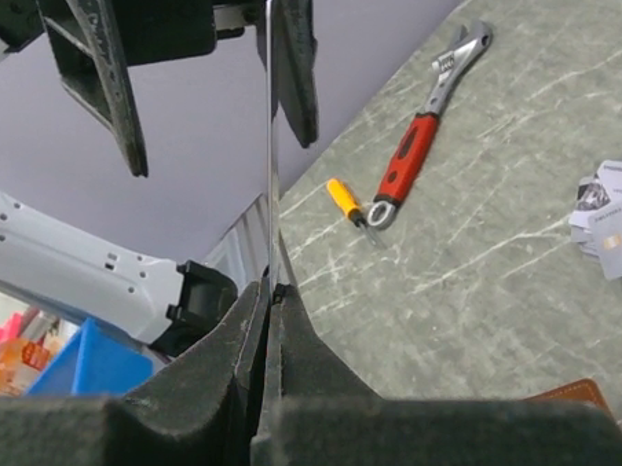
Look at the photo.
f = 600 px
0.2 metres — is pixel 582,14 closer than that to the camera? Return a boolean.
Answer: False
Is pixel 33,391 nearer the camera than pixel 613,455 is? Return a boolean.
Answer: False
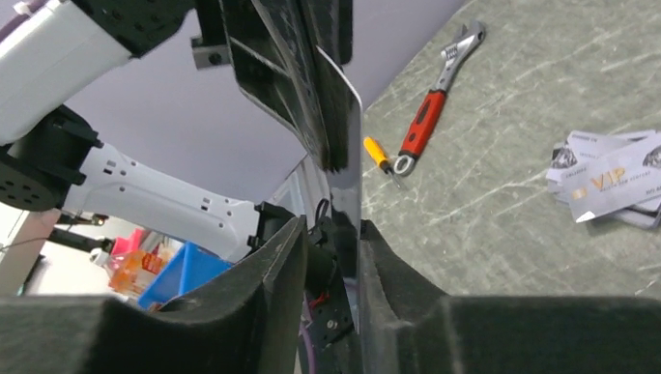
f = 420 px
2 metres — is pixel 380,110 closer than that to the camera? Return a boolean.
Answer: True
Is pixel 62,96 nearer the camera than pixel 107,2 is? Return a boolean.
Answer: False
